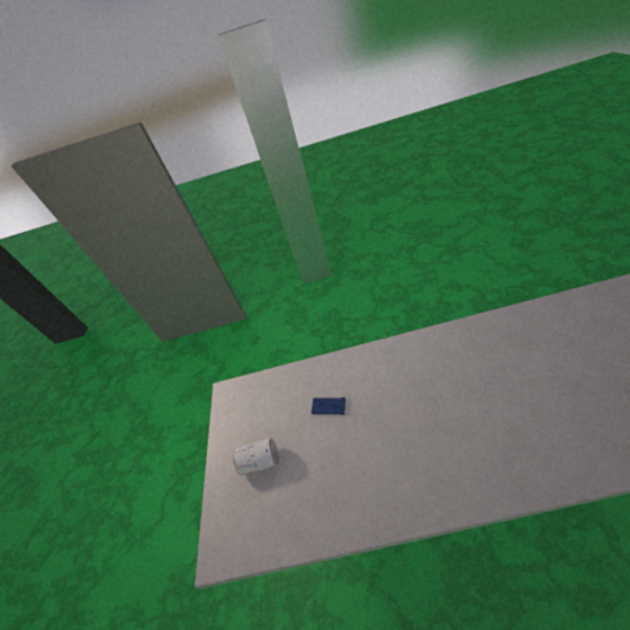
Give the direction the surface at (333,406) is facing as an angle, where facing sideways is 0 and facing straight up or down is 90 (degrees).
88

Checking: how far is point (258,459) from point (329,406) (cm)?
25.5

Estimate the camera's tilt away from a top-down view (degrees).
46

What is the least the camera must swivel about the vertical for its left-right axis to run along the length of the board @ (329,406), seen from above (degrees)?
8

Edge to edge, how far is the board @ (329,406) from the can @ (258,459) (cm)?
13.6

